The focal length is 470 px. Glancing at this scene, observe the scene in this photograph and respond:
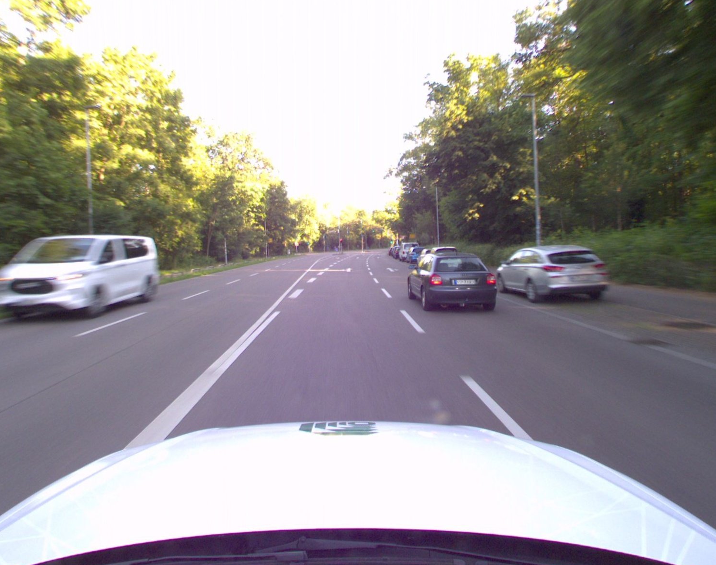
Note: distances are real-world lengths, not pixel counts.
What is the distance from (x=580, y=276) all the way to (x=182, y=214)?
31667 mm

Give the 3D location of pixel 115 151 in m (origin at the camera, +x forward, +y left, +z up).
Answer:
(24.45, 13.44, 7.13)

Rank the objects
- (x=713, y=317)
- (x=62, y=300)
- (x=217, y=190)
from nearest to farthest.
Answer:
(x=713, y=317) → (x=62, y=300) → (x=217, y=190)

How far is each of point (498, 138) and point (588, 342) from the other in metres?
22.2

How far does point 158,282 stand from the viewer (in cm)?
1431

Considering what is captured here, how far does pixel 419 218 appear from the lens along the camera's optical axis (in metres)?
62.1

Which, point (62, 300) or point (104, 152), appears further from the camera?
point (104, 152)

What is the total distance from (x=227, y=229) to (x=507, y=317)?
135 feet

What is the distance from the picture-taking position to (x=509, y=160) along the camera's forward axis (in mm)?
27515

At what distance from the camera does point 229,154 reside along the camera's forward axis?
66.7 metres

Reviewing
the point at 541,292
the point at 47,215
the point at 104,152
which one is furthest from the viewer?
the point at 104,152

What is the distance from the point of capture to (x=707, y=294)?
12305 millimetres

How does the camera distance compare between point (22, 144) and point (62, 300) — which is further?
point (22, 144)

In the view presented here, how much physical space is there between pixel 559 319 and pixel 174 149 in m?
28.5

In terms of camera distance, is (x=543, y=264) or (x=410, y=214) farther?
(x=410, y=214)

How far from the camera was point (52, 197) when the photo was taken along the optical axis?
19.1 m

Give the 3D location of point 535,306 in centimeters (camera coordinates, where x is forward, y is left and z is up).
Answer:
(1195, -433, -54)

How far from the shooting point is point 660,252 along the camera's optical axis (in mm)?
15903

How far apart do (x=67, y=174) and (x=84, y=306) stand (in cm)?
1504

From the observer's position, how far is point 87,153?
26217mm

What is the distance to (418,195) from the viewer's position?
71.2 meters

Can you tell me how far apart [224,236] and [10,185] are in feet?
92.4

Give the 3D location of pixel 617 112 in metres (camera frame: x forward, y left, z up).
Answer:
(9.05, -4.94, 3.25)
